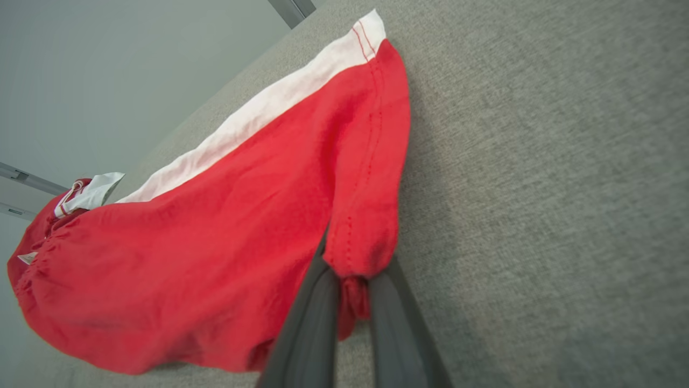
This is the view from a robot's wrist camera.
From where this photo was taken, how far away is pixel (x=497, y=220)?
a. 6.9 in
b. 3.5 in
b
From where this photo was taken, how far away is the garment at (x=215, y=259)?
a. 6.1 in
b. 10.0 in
a
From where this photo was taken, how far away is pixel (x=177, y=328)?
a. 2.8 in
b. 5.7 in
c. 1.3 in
b
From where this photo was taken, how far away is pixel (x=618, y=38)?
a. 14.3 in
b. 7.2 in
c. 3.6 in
c
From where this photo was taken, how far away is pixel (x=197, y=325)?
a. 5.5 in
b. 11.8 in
a
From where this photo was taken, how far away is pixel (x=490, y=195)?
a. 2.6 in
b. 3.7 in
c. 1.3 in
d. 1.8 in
b
